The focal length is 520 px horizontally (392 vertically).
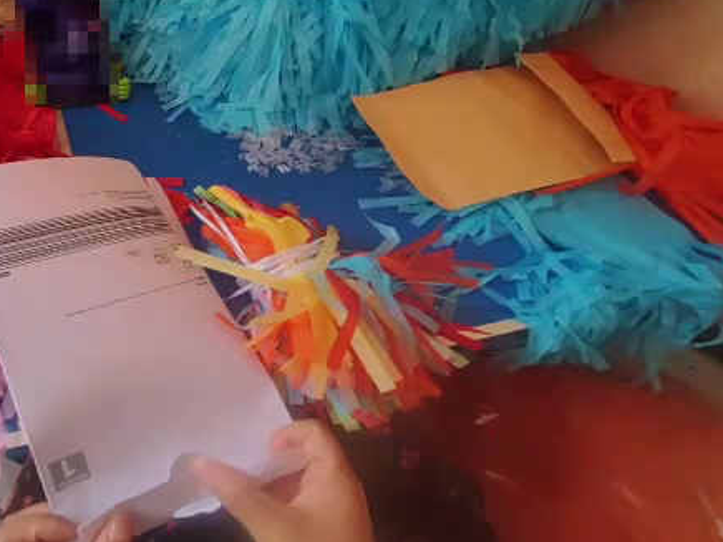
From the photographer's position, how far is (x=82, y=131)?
0.434 meters

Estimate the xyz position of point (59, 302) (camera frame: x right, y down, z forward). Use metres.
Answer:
(-0.173, 0.030, 0.286)

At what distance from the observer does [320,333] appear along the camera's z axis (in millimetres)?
350

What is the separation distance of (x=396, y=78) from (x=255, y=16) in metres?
0.163

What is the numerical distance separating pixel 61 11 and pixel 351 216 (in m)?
0.366

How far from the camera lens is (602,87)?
584 mm

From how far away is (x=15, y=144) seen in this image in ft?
1.186

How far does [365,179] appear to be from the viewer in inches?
19.72

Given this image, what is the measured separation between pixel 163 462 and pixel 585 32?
656mm

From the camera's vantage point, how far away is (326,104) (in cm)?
51.7

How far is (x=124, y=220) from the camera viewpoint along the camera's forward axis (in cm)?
31.3

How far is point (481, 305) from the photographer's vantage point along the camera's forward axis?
47.2 centimetres

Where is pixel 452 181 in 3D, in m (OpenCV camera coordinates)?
(0.077, -0.106, 0.500)

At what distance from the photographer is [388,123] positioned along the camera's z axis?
50.2cm

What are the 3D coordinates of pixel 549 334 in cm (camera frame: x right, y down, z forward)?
(12.5, 5.3, 46.8)

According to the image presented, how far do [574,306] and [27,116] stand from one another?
48.3 centimetres
